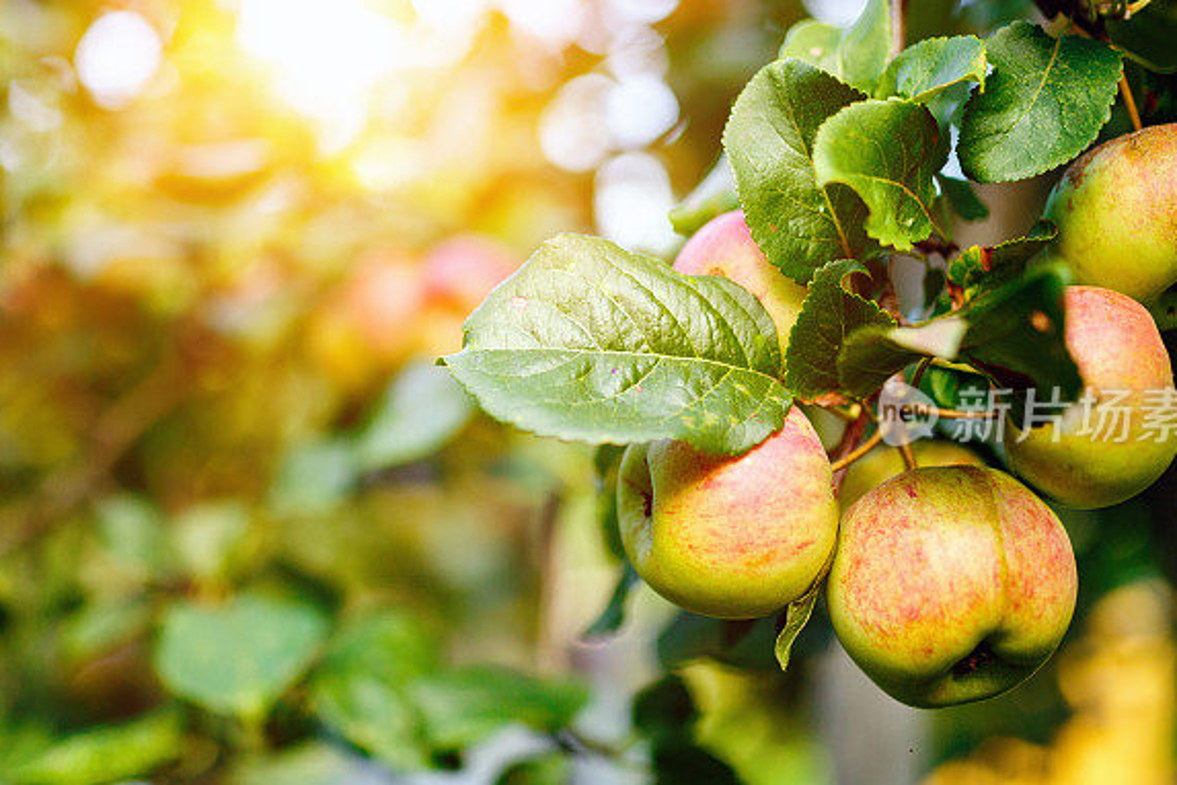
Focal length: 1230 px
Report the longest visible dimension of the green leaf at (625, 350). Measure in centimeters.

Approx. 8.8cm

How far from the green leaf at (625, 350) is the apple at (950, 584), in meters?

Approx. 0.105m

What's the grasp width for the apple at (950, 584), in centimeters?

Approx. 6.7cm

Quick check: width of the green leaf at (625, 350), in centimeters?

Approx. 5.0cm

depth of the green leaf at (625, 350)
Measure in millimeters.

Approx. 331mm

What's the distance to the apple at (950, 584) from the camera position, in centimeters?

Approx. 32.3cm

